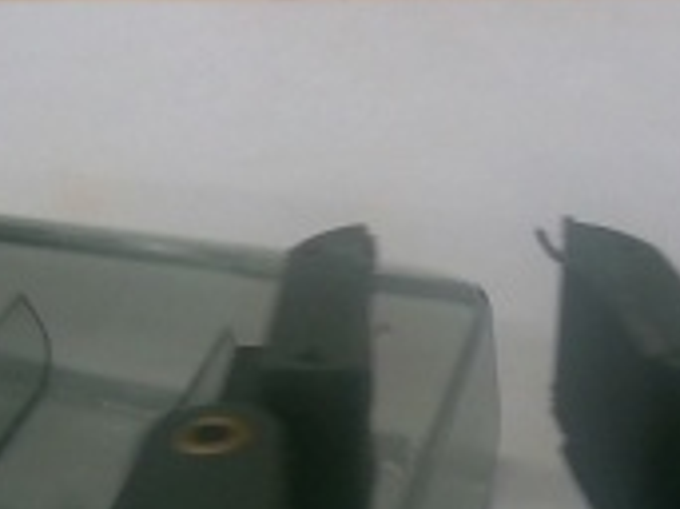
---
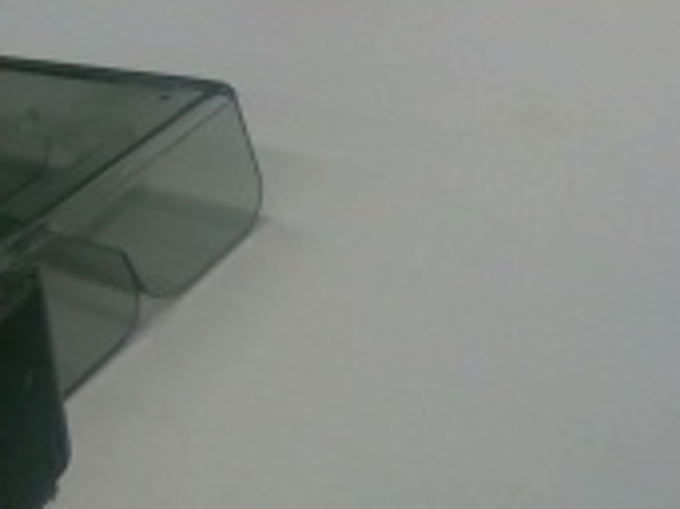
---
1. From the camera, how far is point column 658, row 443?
Approx. 188 millimeters.
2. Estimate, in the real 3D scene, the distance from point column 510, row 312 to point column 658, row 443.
Approx. 60 millimeters.
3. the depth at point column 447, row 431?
Approx. 207 millimeters.
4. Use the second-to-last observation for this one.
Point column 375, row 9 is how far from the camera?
Approx. 348 millimeters.
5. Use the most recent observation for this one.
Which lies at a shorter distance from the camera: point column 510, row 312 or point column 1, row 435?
Point column 1, row 435.
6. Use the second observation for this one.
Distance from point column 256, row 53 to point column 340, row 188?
Approx. 147 millimeters.
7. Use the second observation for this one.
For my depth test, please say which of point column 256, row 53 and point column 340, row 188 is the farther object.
Point column 256, row 53.
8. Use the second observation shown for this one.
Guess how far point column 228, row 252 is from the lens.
Approx. 295 millimeters.
